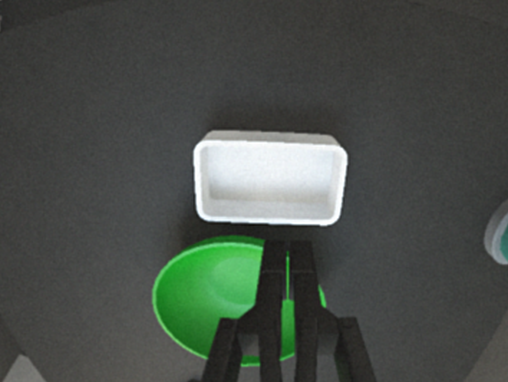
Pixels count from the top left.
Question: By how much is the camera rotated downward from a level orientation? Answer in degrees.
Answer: 67 degrees

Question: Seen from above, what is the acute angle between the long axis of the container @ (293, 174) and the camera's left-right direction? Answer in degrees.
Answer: 1 degree

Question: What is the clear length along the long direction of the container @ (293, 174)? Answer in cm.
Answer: 11.0 cm

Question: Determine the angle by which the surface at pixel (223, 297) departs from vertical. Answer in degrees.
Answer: 86 degrees

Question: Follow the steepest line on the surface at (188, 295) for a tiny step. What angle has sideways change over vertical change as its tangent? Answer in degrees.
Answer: 48 degrees

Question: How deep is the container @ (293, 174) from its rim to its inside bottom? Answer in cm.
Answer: 3.4 cm

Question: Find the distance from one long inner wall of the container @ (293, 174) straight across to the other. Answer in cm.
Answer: 6.0 cm

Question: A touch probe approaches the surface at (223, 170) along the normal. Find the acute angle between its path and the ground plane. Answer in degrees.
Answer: 90 degrees

